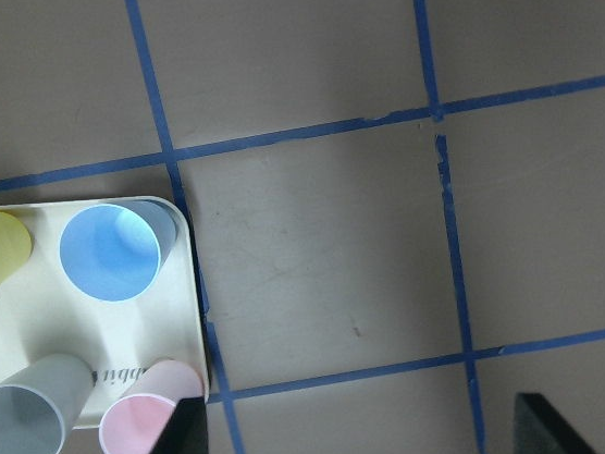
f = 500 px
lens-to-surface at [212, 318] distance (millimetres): 482
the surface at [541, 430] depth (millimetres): 126
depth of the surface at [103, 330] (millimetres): 485
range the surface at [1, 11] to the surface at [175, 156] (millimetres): 185
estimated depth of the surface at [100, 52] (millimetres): 434
